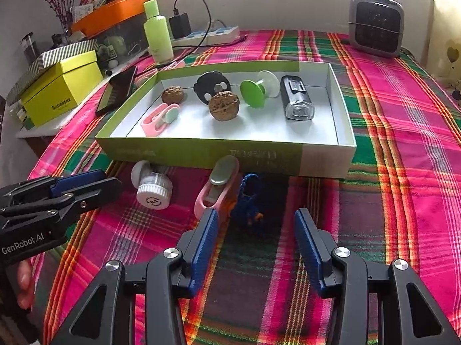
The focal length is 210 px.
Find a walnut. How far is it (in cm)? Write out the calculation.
Pixel: (223, 106)
Opposite edges: (210, 111), (239, 101)
Apparent span = sqrt((239 - 210)^2 + (111 - 101)^2) = 31 px
Real span ≈ 3.1 cm
Depth = focal length * real span / apparent span = 210 * 3.1 / 31 = 21.0 cm
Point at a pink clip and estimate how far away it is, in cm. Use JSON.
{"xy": [164, 113], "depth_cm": 20.9}
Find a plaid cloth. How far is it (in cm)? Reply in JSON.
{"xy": [421, 196], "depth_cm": 12.7}
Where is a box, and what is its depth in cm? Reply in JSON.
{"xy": [267, 142], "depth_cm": 13.3}
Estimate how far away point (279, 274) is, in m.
0.112
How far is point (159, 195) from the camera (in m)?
0.135
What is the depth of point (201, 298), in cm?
10.4
